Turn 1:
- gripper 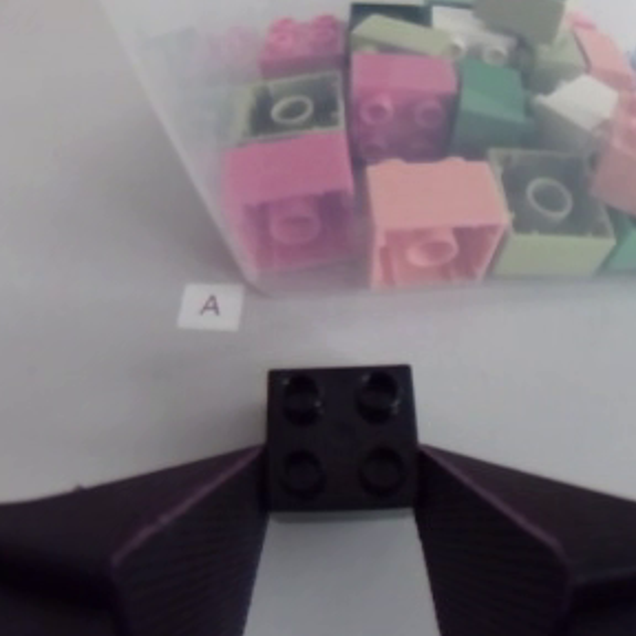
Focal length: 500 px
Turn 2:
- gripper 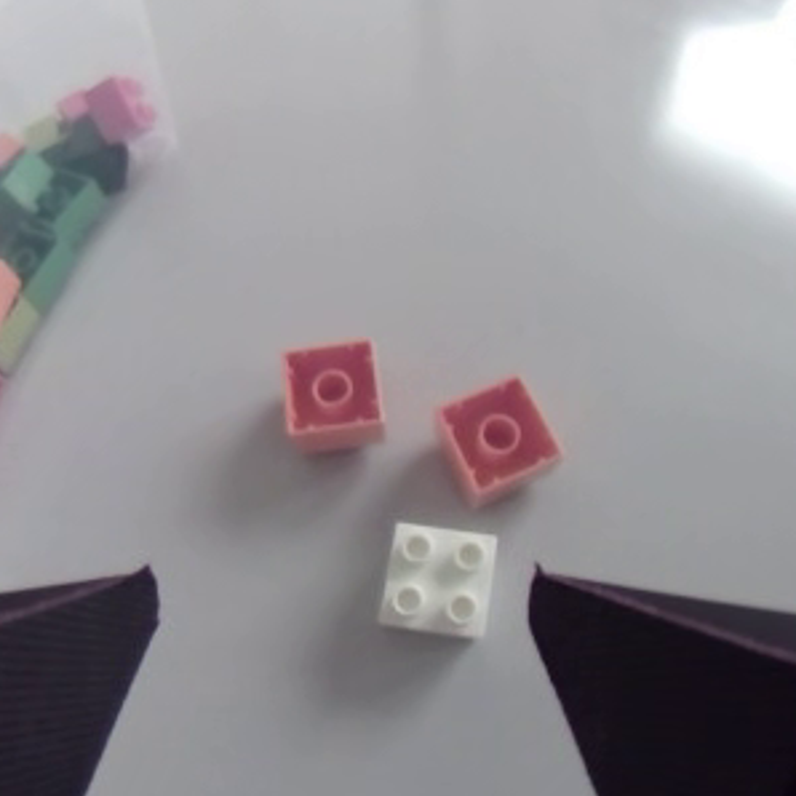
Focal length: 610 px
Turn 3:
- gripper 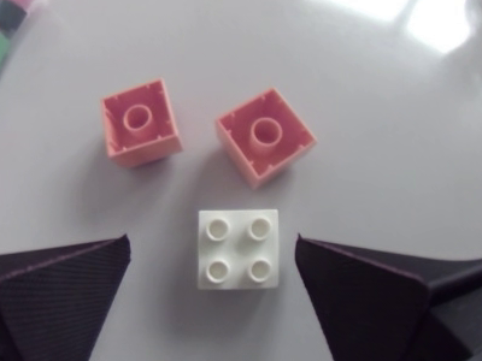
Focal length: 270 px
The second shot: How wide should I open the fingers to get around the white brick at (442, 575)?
About 3.1 centimetres

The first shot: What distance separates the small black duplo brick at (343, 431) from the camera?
About 10.0 centimetres

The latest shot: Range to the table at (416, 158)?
About 12.5 centimetres

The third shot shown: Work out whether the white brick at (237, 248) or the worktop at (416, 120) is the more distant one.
The worktop

